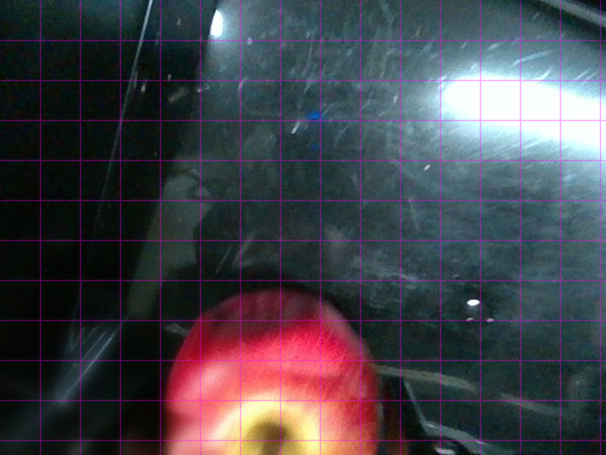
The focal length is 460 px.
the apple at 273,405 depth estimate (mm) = 119
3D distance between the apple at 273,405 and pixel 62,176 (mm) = 106
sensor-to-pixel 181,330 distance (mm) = 190
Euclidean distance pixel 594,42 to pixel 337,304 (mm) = 126
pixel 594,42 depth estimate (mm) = 151
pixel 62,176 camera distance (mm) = 158
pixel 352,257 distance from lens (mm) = 177
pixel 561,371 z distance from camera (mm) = 183
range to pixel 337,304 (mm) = 182
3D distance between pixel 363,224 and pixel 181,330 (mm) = 86
